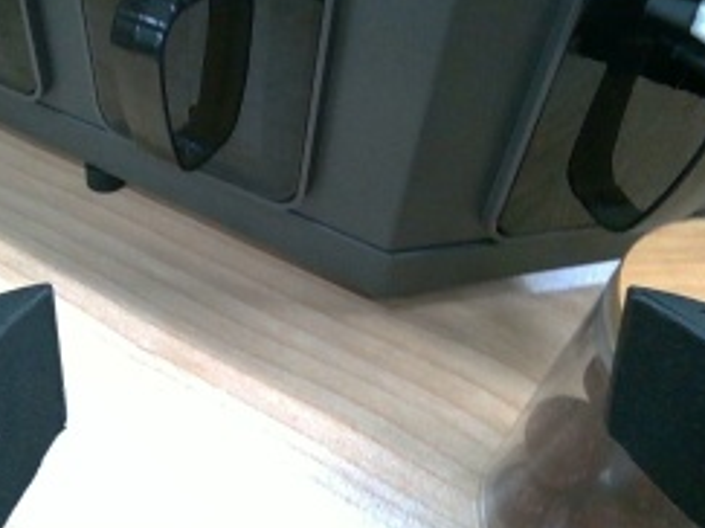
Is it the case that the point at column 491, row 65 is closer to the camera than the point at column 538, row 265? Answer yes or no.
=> yes
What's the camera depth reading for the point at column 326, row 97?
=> 0.142 metres
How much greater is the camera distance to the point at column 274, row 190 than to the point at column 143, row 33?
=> 0.038 metres
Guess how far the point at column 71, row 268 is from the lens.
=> 0.176 metres
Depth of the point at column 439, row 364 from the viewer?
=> 0.171 metres
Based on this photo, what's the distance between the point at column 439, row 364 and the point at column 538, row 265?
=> 0.042 metres
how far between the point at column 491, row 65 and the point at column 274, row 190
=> 0.061 metres
